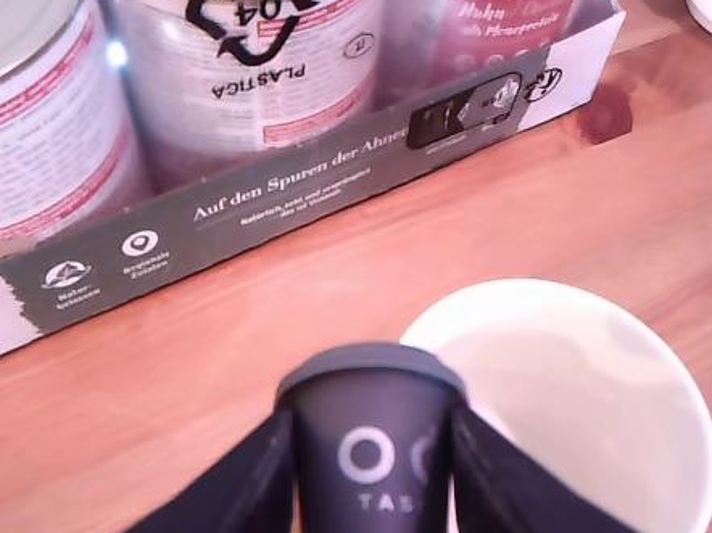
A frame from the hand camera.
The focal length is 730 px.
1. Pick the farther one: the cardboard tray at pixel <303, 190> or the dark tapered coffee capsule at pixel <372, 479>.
The cardboard tray.
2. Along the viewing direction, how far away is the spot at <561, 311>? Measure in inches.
8.0 inches.
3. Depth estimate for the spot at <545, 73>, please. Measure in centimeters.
30.8 centimeters.
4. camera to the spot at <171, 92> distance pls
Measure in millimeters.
234 millimeters.
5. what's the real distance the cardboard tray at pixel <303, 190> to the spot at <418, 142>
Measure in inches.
2.1 inches.
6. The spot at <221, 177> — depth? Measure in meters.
0.247 meters.
